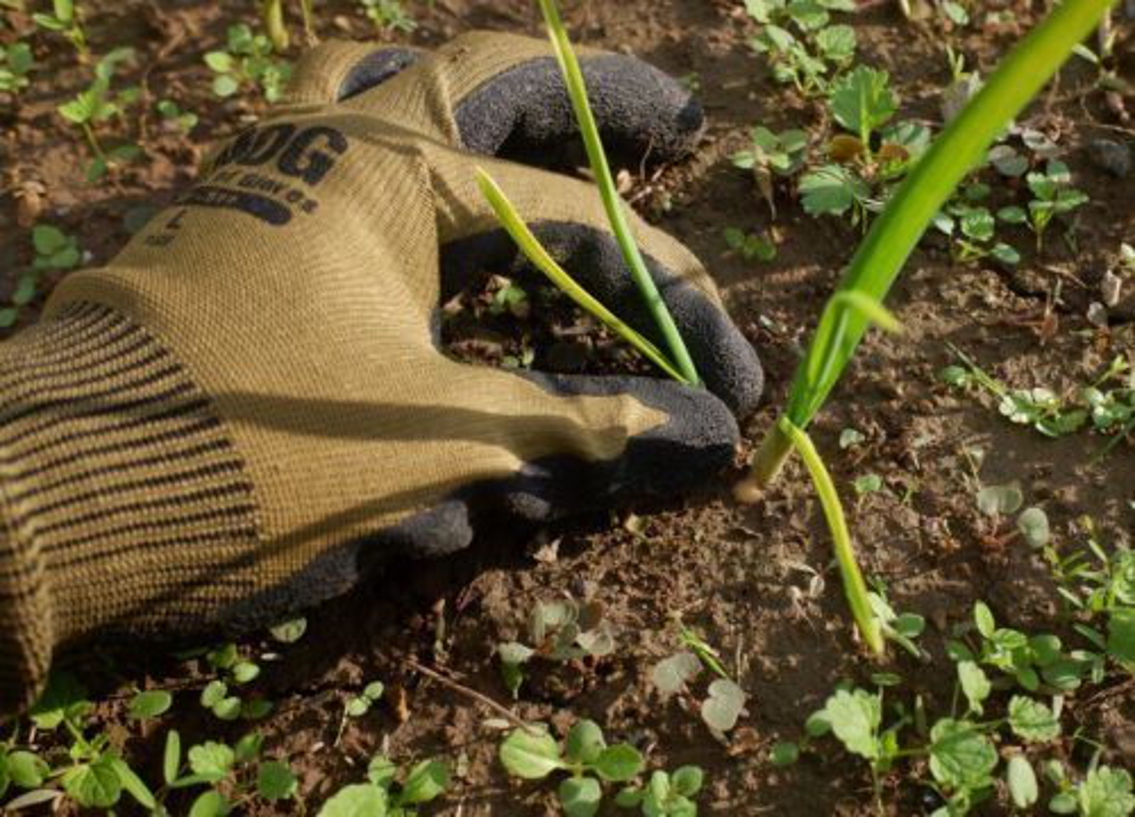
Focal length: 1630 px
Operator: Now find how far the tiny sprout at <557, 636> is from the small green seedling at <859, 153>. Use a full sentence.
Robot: The actual distance between the small green seedling at <859, 153> and the tiny sprout at <557, 636> is close to 17.7 centimetres.
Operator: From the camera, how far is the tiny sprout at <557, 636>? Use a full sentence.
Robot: The distance from the camera to the tiny sprout at <557, 636> comes out to 41.3 centimetres.
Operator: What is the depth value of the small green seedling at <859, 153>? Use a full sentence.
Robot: The camera is separated from the small green seedling at <859, 153> by 48.6 centimetres.
